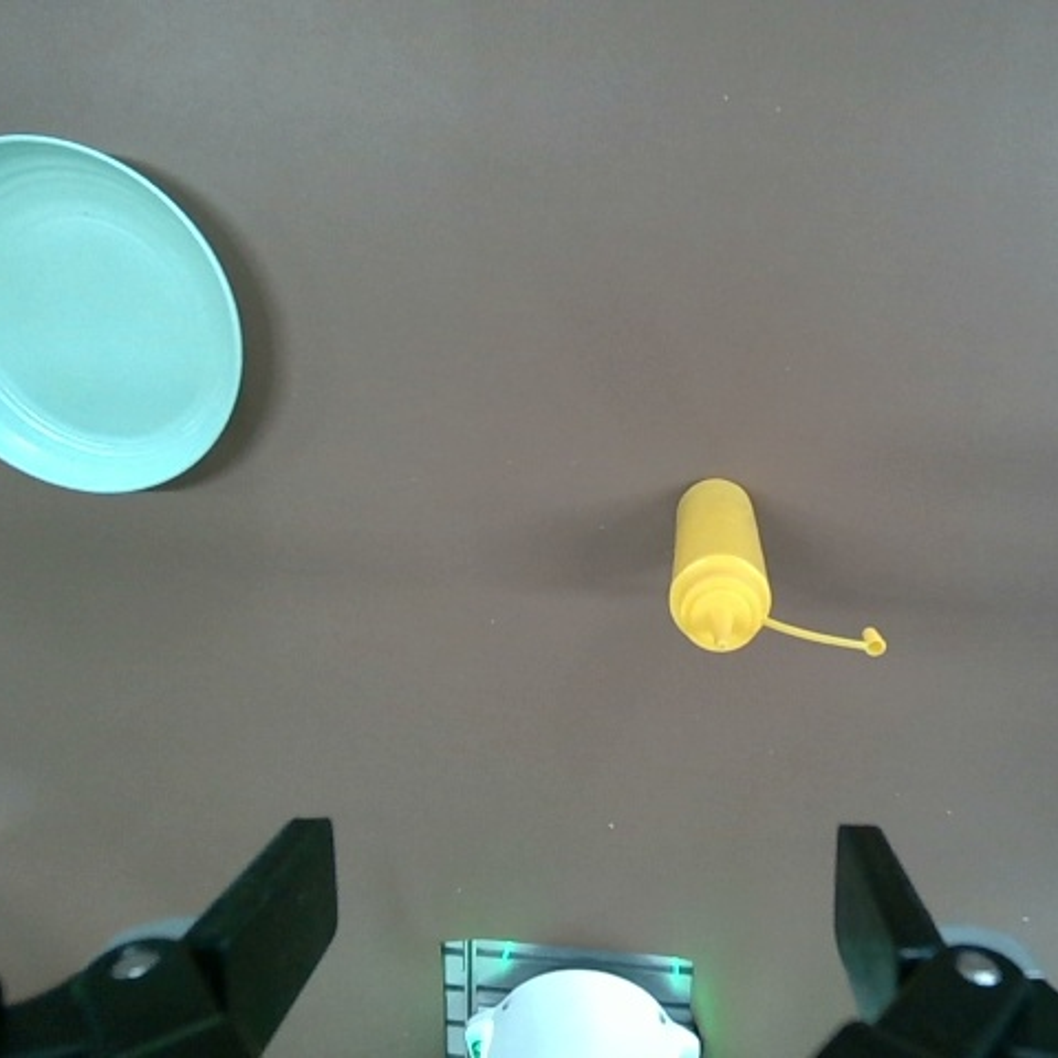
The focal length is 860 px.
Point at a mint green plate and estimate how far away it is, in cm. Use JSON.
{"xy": [87, 309], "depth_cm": 50.1}
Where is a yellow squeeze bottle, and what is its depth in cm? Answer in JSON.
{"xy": [719, 594], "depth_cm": 39.1}
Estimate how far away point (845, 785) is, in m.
0.599
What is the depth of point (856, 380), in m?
0.501
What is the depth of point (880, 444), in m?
0.513
